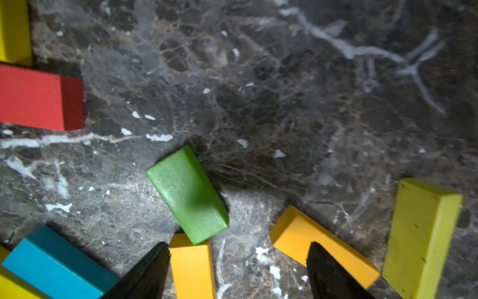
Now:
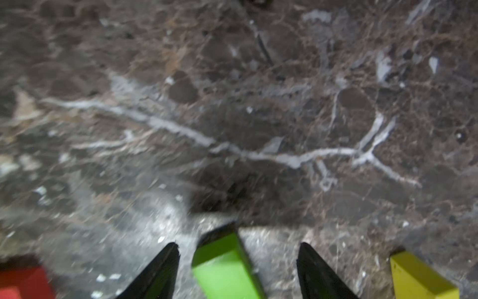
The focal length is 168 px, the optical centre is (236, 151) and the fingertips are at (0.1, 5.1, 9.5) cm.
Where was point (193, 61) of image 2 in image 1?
out of view
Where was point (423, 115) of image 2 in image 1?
[469, 46]
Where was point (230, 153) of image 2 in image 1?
[296, 21]
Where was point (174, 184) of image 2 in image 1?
[236, 35]
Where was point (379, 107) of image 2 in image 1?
[437, 22]
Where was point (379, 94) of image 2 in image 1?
[440, 9]
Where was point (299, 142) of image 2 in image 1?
[359, 33]
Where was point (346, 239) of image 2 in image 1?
[369, 149]
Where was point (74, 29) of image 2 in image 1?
out of view
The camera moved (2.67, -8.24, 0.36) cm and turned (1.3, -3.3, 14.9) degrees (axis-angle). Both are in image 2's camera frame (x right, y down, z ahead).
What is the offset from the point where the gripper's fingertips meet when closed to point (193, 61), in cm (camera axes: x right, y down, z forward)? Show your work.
Same point in image 1: out of view, so can't triangulate
Estimated depth ≈ 9.0 cm
Right of the camera ≈ -2.3 cm
Down from the camera ≈ -4.5 cm
Offset = (right, down, depth) - fingertips = (-2.3, -4.5, 9.0) - (0.1, 5.1, 9.5) = (-2.4, -9.6, -0.5) cm
Between the fingers? no
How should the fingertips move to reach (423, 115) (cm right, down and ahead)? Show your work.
Same point in image 1: (469, 46)
Lens distortion: small
Without the rotation = (469, 46) rotated by (-1.3, 3.3, -14.9) degrees = (457, -18)
Parallax in y = -18 - 115 = -133 px
Pixels from centre = -18 - 151 = -169 px
Depth = (focal length * move down - pixels from centre * move ahead) / parallax = (168 * (-8.24) - (-169) * 0.36) / (-133) = (-1384.32 - (-60.84)) / (-133) = -1323.48 / (-133) = 10.0 cm
Right of the camera = (x - centre x) * depth / focal length = (423 - 236) * 10.0 / 168 = 11.1 cm
Down from the camera = (y - centre y) * depth / focal length = (115 - 151) * 10.0 / 168 = -2.1 cm
Offset = (right, down, depth) - fingertips = (11.1, -2.1, 10.0) - (0.1, 5.1, 9.5) = (11.0, -7.2, 0.5) cm
Between the fingers? no
